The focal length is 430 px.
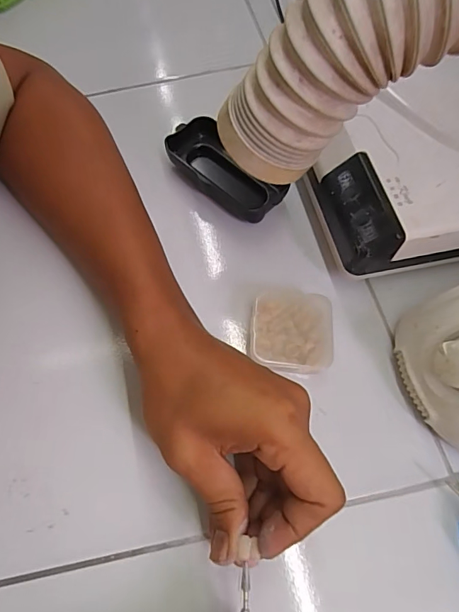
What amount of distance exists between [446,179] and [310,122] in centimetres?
13.1

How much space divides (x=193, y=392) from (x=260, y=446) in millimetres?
43

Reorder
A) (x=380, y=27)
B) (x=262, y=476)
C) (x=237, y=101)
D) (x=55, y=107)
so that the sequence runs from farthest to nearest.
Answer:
(x=55, y=107) → (x=262, y=476) → (x=237, y=101) → (x=380, y=27)

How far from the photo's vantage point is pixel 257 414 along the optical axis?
215 millimetres

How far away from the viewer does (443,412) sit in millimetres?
277

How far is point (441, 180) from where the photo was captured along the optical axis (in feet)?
0.978

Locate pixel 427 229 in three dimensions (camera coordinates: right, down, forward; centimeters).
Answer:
(12.2, -4.7, 28.3)

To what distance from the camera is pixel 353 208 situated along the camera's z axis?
0.302 metres

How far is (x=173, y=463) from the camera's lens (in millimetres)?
231

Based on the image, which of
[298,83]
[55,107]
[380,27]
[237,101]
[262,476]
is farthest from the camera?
[55,107]

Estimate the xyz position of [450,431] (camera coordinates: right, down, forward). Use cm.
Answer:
(13.2, 7.7, 27.7)

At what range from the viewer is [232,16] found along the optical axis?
84.8 cm

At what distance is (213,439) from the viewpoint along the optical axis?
0.226 m

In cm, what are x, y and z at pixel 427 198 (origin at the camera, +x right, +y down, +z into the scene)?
(12.5, -6.9, 29.1)

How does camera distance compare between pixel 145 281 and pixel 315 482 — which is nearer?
pixel 315 482

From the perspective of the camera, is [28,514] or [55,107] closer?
[28,514]

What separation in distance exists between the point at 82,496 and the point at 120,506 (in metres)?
0.026

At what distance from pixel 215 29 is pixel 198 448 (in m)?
0.923

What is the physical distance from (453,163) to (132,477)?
30.1 centimetres

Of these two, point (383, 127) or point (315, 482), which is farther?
point (383, 127)

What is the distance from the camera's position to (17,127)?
29.6 centimetres

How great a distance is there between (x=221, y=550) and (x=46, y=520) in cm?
11.7

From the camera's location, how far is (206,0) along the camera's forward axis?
81.9cm
